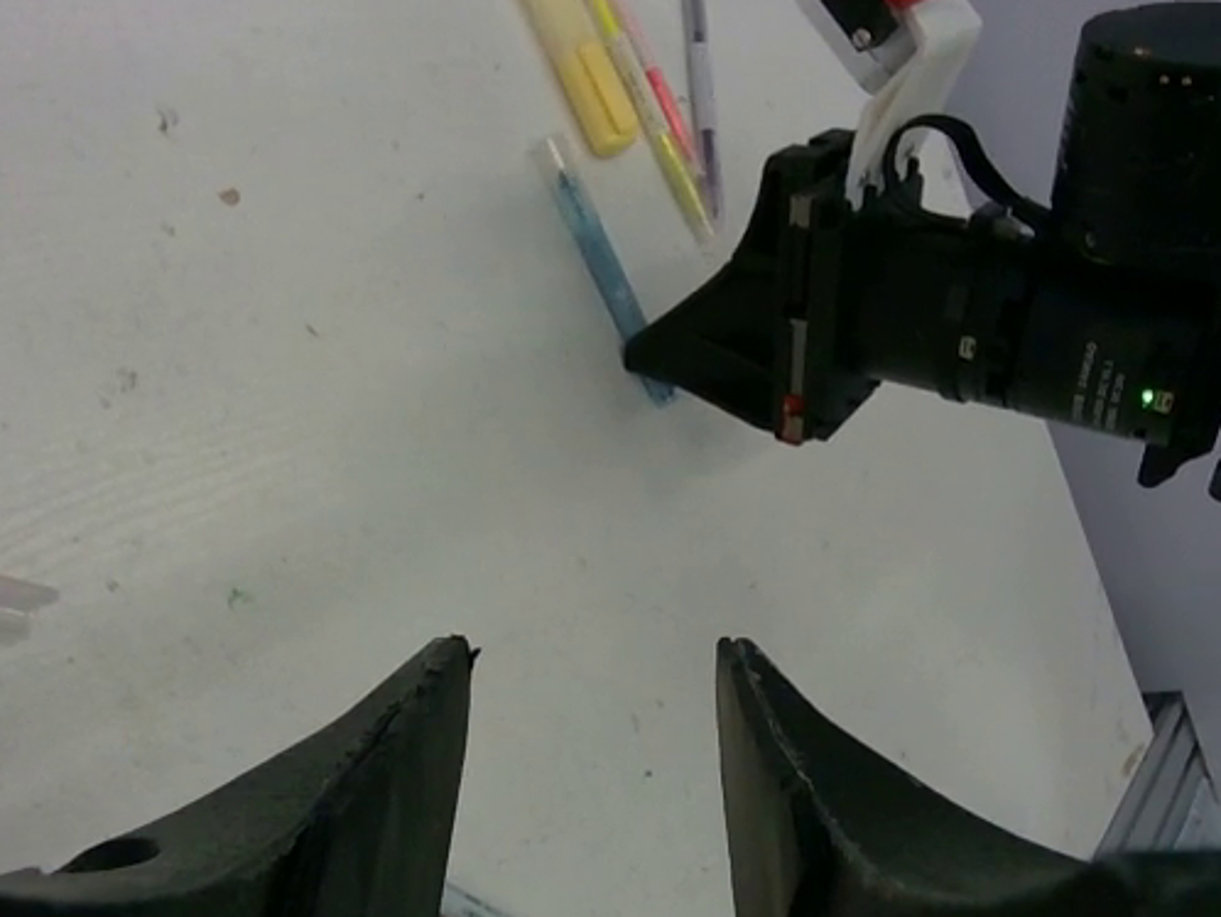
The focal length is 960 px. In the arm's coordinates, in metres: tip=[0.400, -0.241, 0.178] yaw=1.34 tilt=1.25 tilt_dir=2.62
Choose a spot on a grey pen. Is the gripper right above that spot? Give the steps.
Grey pen: pixel (695, 11)
Where the gripper would land: (234, 711)
Error right in the image ≈ 0.185 m
Error up in the image ≈ 0.363 m
Image right, in the arm's axes = (cos(yaw), sin(yaw)) = (cos(1.34), sin(1.34)) = (0.229, 0.973)
Image up, in the arm's axes = (-sin(yaw), cos(yaw)) = (-0.973, 0.229)
Move = error right * image right + error up * image up = 0.185 * (0.229, 0.973) + 0.363 * (-0.973, 0.229) = (-0.311, 0.263) m
Goal = tip + move = (0.400, -0.241) + (-0.311, 0.263) = (0.089, 0.022) m
Distance to move = sqrt((-0.311)^2 + 0.263^2) = 0.407 m
Lined up (within 0.02 m)? 0.407 >= 0.02, so no
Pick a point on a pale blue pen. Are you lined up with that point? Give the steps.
Pale blue pen: pixel (552, 155)
Where the gripper would land: (234, 711)
Error right in the image ≈ 0.100 m
Error up in the image ≈ 0.233 m
Image right, in the arm's axes = (cos(yaw), sin(yaw)) = (cos(1.34), sin(1.34)) = (0.229, 0.973)
Image up, in the arm's axes = (-sin(yaw), cos(yaw)) = (-0.973, 0.229)
Move = error right * image right + error up * image up = 0.100 * (0.229, 0.973) + 0.233 * (-0.973, 0.229) = (-0.204, 0.151) m
Goal = tip + move = (0.400, -0.241) + (-0.204, 0.151) = (0.196, -0.090) m
Distance to move = sqrt((-0.204)^2 + 0.151^2) = 0.254 m
Lined up (within 0.02 m)? 0.254 >= 0.02, so no
